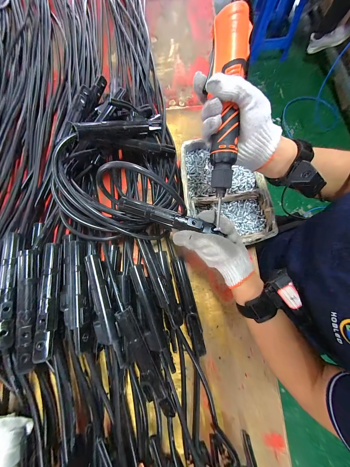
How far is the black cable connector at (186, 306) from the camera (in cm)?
34.3
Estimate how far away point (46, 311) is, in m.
0.286
